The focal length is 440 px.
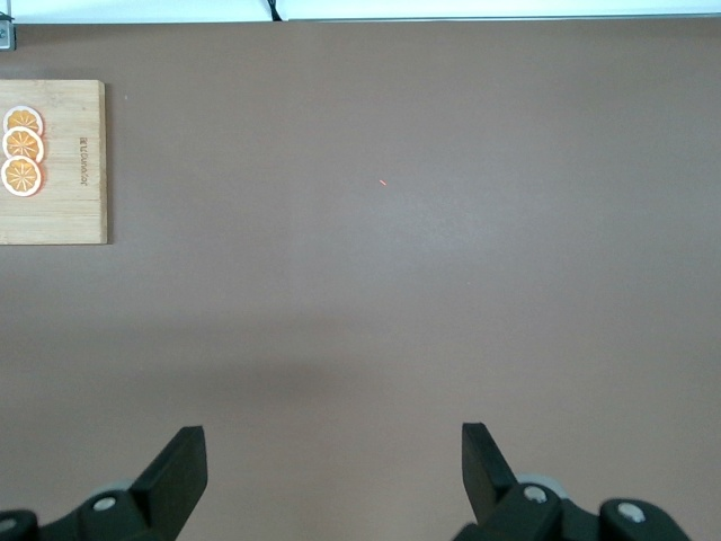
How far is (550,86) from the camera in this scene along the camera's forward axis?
2.109 ft

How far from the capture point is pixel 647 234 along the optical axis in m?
0.650

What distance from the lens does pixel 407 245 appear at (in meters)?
0.649

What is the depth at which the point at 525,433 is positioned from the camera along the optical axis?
25.90 inches

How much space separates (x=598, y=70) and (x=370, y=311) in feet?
1.622

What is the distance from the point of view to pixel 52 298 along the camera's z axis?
65.0 cm

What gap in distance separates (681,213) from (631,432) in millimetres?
339

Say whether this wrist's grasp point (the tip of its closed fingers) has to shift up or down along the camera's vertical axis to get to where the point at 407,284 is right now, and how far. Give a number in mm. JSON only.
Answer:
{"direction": "up", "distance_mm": 41}

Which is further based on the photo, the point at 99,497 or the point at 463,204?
the point at 463,204

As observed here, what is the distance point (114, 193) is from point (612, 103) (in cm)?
75.4

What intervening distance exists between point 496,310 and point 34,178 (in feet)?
2.302

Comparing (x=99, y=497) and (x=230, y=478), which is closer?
(x=99, y=497)

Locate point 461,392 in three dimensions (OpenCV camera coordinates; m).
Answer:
(0.148, 0.181, 0.656)

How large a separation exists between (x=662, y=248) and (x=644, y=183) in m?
0.102

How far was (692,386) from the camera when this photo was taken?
65.6cm

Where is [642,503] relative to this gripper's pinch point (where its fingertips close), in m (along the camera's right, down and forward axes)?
(0.074, -0.008, -0.067)

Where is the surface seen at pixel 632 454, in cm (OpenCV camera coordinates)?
(41.1, 27.9, 65.9)

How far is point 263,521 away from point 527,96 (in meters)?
0.755

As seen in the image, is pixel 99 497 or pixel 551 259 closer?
pixel 99 497

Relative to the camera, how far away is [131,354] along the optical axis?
0.653m

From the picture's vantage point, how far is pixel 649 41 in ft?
2.102

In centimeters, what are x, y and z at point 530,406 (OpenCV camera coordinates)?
(25.2, 20.3, 65.7)

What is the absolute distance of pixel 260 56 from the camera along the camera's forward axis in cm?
64.1

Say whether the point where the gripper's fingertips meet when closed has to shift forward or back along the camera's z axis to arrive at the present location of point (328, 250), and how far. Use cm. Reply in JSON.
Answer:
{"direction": "forward", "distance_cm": 48.6}

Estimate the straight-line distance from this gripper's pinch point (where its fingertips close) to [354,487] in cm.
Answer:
56.3
